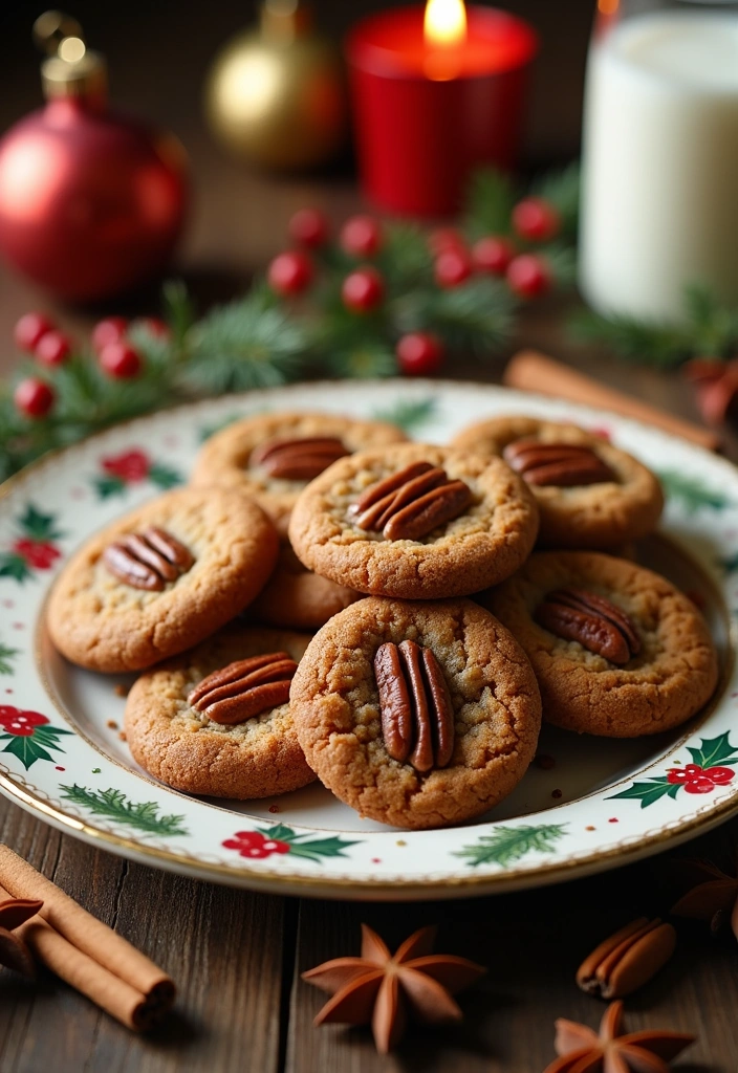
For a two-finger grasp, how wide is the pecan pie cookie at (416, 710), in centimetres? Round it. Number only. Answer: 6
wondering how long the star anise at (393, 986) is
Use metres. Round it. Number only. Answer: 0.04
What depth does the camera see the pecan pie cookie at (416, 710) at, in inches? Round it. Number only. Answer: 17
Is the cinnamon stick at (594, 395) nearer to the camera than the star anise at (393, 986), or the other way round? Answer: star anise
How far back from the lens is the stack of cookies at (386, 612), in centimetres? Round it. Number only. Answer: 45
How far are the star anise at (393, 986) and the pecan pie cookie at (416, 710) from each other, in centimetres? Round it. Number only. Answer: 7
